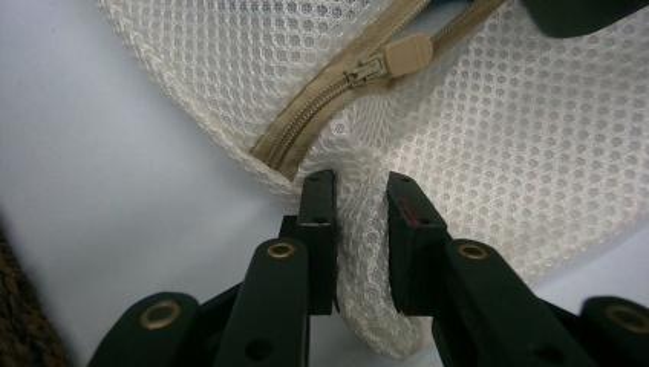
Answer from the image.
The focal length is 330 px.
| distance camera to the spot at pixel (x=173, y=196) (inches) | 4.5 |
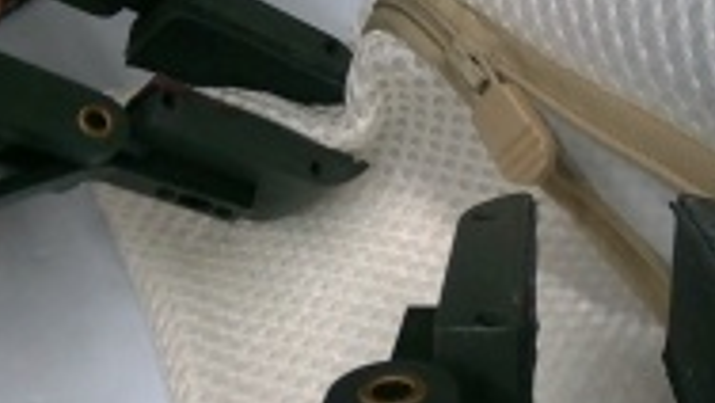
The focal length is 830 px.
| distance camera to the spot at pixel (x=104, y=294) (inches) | 7.1 |
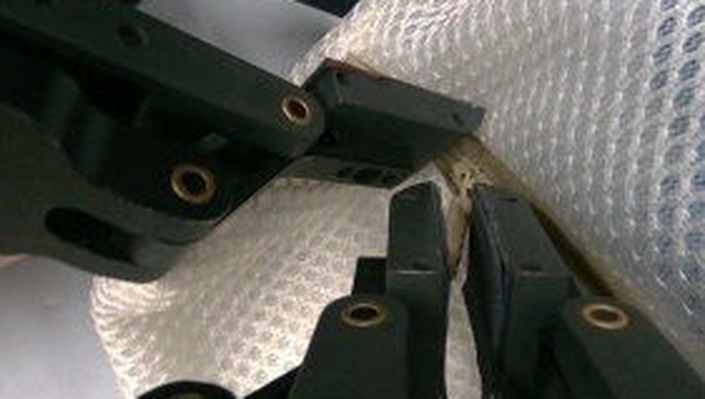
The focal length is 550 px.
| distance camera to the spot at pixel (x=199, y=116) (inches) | 3.0 |
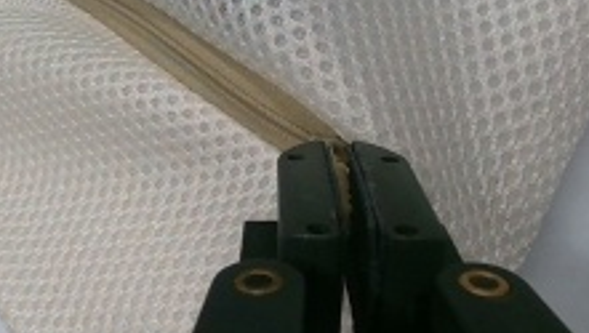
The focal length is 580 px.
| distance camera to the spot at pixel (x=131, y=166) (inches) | 6.1 |
